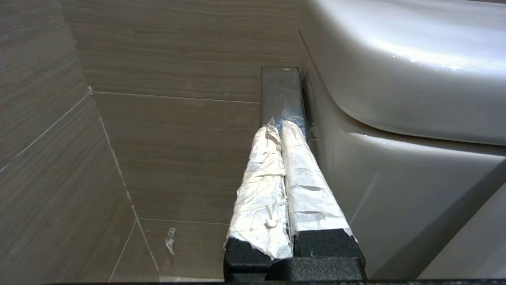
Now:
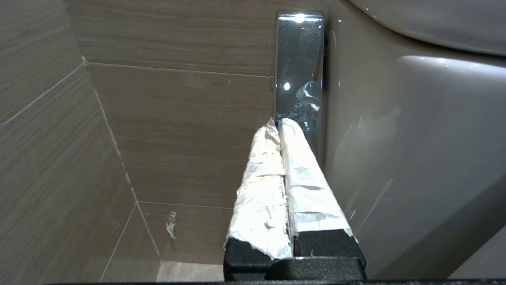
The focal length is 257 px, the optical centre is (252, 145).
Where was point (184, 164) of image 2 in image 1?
[183, 183]
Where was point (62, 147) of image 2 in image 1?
[70, 172]
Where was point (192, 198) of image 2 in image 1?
[191, 214]
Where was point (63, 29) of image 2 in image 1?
[72, 63]
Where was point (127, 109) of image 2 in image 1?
[129, 133]
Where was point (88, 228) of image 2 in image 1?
[92, 247]
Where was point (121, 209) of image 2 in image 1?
[122, 227]
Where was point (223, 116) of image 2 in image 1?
[220, 139]
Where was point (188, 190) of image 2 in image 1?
[187, 207]
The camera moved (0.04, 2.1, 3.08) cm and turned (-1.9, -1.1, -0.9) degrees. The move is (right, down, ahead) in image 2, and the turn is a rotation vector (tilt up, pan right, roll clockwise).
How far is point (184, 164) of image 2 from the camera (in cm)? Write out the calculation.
Same point in image 1: (183, 183)
Lens distortion: small
Corrected for the turn = (183, 183) rotated by (1.9, 1.1, 0.9) degrees = (188, 173)
Parallax in y = 173 - 164 = 9 px, too small to triangulate
Depth ~ 51.5 cm
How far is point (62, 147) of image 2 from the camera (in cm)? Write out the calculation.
Same point in image 1: (70, 172)
Lens distortion: small
Corrected for the turn = (70, 172) rotated by (1.9, 1.1, 0.9) degrees = (77, 160)
Parallax in x = 77 - 62 = 15 px
Pixels from centre = 77 - 252 = -175 px
Depth = (focal length * move right - pixels from centre * move ahead) / parallax = (257 * 0.04 - (-175) * 3.08) / 15 = (10.28 - (-539)) / 15 = 549.28 / 15 = 36.6 cm
